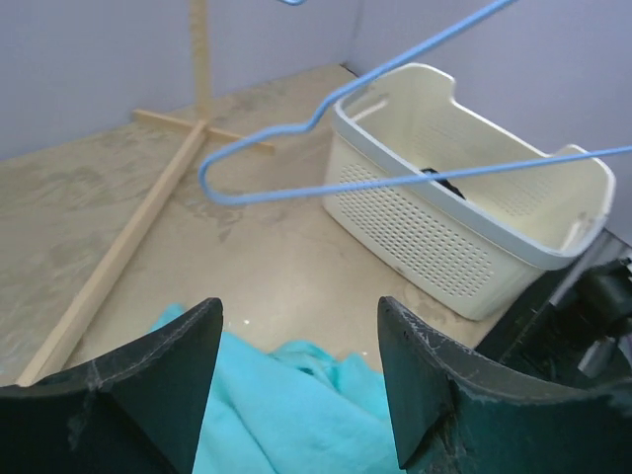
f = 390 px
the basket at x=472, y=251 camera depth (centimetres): 48
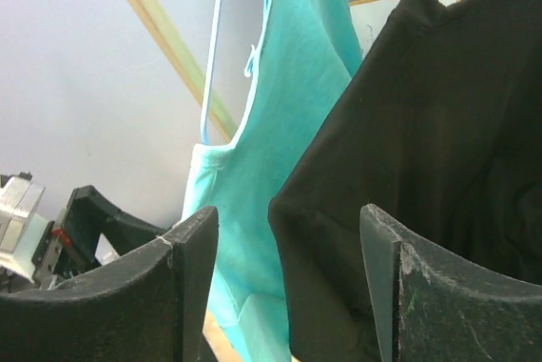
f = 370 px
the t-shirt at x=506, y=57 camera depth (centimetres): 34
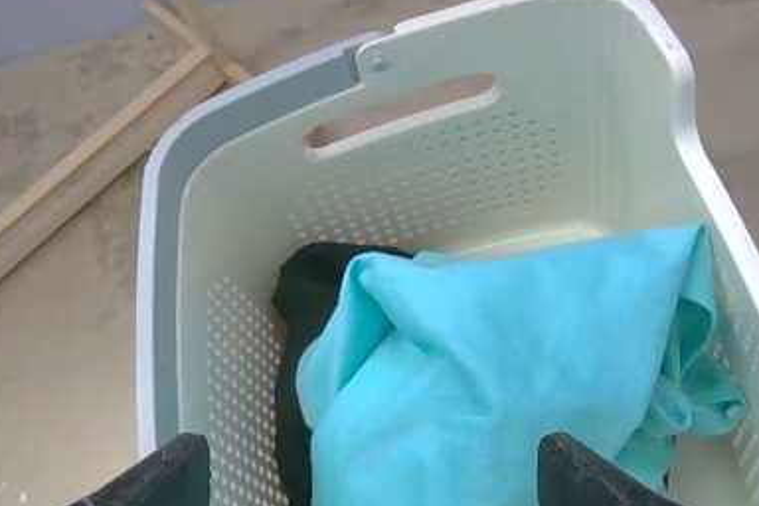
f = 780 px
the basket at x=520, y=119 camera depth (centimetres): 44
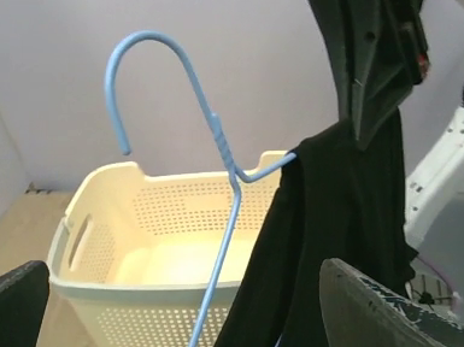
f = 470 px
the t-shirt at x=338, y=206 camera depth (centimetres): 34
